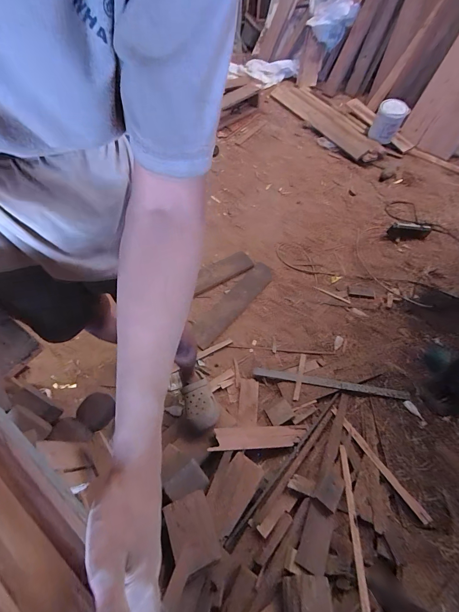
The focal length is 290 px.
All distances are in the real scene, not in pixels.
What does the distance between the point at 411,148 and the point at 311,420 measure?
7.269ft

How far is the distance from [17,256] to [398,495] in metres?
1.28

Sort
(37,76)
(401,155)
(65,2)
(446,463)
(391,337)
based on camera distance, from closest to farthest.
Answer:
(65,2) < (37,76) < (446,463) < (391,337) < (401,155)

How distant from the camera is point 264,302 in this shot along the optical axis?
1.46 metres

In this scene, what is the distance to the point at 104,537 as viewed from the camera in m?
0.20

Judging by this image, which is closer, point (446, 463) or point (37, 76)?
point (37, 76)

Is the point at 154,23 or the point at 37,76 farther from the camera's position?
the point at 37,76

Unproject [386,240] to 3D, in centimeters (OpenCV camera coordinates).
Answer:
(88.4, -36.7, 163.9)

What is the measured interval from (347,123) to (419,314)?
1.76 m

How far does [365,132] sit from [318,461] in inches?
92.62

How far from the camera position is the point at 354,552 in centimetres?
83.8

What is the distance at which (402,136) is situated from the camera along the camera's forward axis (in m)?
2.26

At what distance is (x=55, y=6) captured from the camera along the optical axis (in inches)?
6.69

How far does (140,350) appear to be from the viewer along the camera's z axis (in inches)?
9.58

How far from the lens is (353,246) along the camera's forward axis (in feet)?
5.57

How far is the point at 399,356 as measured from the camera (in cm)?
132.7

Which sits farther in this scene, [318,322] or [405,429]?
[318,322]

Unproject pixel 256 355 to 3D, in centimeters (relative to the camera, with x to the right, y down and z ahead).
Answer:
(12.0, 22.1, 129.3)

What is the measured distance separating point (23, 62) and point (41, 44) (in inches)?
0.83

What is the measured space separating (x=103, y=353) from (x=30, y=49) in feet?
4.02

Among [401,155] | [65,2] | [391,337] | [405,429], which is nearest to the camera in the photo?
[65,2]

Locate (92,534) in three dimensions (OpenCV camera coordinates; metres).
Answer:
(-0.097, 0.162, 0.206)

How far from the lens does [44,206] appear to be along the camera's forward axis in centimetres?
39.4
